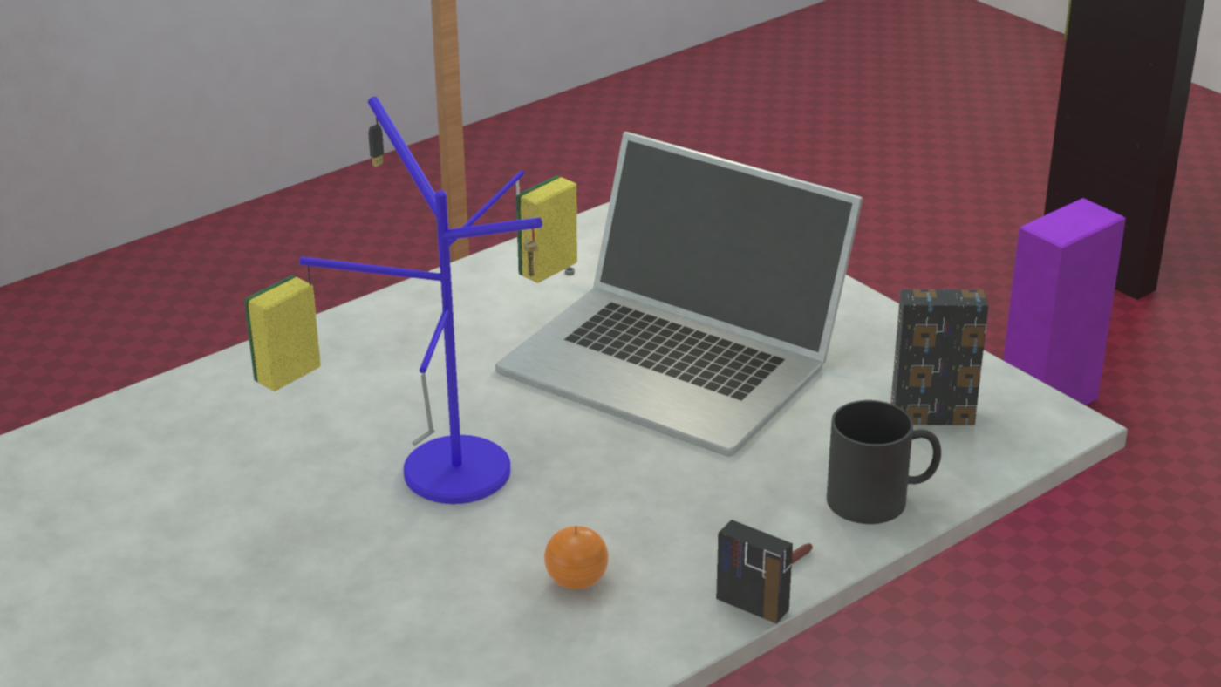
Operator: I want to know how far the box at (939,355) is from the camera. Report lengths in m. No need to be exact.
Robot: The estimated depth of the box at (939,355) from the camera is 2.3 metres.
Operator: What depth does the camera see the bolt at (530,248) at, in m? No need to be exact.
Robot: From the viewpoint of this photo, the bolt at (530,248) is 2.0 metres away.
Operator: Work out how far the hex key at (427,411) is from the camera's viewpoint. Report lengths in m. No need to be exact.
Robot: In camera coordinates, the hex key at (427,411) has a depth of 2.1 metres.
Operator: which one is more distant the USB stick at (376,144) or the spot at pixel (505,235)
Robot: As for the USB stick at (376,144) and the spot at pixel (505,235), the farther away is the spot at pixel (505,235).
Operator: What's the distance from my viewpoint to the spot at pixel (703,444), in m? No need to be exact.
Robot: The distance from the camera to the spot at pixel (703,444) comes out to 2.3 metres.
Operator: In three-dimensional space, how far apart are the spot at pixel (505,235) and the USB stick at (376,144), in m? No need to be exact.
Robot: A straight line from the spot at pixel (505,235) to the USB stick at (376,144) would be 2.4 metres long.
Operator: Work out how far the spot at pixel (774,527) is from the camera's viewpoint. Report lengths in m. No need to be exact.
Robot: The estimated depth of the spot at pixel (774,527) from the camera is 2.2 metres.
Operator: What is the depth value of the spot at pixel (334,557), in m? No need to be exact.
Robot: Looking through the camera, the spot at pixel (334,557) is about 2.1 metres away.
